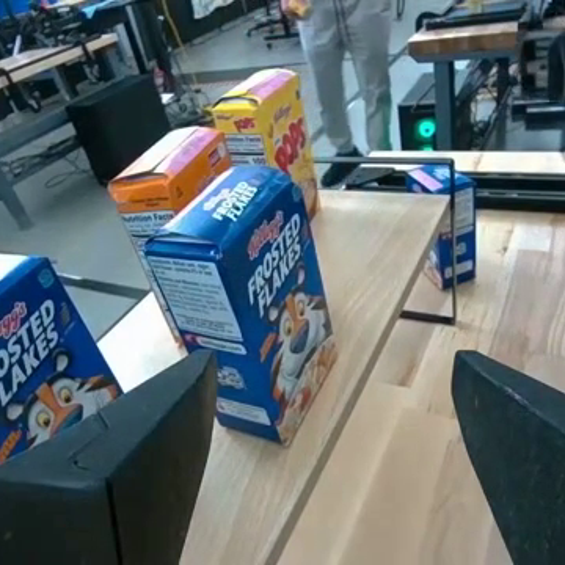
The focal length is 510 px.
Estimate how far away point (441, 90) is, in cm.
166.4
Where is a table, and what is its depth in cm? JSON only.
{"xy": [374, 251], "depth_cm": 39.5}
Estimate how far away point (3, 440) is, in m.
0.213
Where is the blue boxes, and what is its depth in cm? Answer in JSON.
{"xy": [245, 298], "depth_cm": 21.5}
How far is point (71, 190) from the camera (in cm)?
348.7
